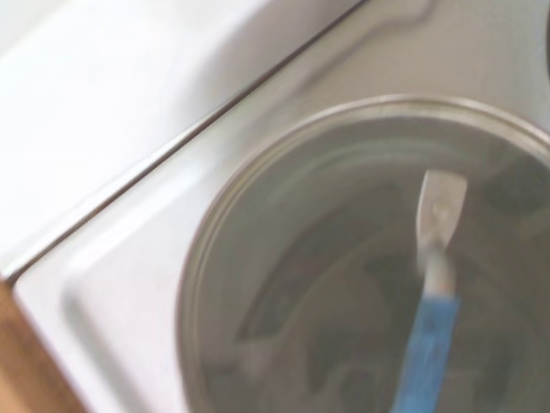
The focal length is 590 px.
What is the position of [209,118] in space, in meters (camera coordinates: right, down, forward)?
(-0.035, -0.047, 0.316)

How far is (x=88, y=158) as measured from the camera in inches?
11.42

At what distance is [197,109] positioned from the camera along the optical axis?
1.005 feet

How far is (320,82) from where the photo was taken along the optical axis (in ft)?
1.039

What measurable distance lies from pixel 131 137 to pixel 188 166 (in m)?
0.037

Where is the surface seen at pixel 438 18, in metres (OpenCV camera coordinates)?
(0.086, -0.099, 0.313)

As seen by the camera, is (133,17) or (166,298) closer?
(133,17)

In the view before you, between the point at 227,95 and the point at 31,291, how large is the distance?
0.150 metres

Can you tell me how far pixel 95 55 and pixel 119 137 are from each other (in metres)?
0.052

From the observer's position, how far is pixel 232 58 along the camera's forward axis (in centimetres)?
29.3

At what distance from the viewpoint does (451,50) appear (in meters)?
0.311

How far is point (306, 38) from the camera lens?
311 millimetres

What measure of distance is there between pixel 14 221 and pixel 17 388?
8.8 cm

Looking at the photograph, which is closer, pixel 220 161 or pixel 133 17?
pixel 133 17

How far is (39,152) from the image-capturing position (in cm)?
26.9

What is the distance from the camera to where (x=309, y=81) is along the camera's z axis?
0.317 metres

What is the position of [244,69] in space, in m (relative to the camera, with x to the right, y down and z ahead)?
(-0.016, -0.070, 0.303)

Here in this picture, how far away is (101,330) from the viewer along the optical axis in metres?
0.321

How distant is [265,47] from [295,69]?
0.080 ft

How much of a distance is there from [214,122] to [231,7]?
0.069 meters
